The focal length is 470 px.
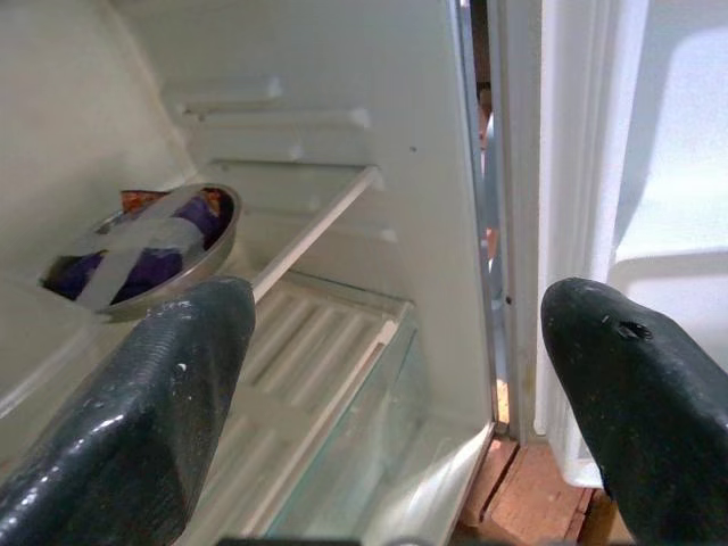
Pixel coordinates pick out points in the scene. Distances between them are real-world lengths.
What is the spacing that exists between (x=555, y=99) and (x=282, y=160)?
273 mm

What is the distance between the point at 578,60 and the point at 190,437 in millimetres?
268

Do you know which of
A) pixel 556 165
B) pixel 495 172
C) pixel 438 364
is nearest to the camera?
pixel 556 165

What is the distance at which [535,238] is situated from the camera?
0.381 meters

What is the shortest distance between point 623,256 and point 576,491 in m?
0.453

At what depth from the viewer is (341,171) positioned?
44.3cm

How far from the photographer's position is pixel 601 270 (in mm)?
306

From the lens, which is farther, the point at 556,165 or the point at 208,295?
the point at 556,165

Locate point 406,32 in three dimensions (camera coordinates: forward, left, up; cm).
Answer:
(32.6, -3.0, 17.0)

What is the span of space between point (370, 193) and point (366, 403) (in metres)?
0.218

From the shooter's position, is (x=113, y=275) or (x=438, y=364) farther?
(x=438, y=364)

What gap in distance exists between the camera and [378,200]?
45.0 cm

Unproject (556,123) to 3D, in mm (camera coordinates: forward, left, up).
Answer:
(296, -123, 96)

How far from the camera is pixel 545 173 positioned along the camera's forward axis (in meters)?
0.331

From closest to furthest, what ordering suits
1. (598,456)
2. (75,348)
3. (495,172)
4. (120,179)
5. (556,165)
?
1. (598,456)
2. (75,348)
3. (556,165)
4. (495,172)
5. (120,179)

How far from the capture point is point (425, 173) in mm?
404

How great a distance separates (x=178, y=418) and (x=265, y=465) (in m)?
0.369

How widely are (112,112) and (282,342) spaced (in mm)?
295

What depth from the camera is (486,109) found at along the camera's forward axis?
1.121ft

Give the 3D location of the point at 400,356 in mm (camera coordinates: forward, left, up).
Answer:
(537, -42, -96)

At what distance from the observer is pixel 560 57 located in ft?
0.877

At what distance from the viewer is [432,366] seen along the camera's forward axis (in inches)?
23.84

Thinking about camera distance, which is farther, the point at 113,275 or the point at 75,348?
the point at 113,275
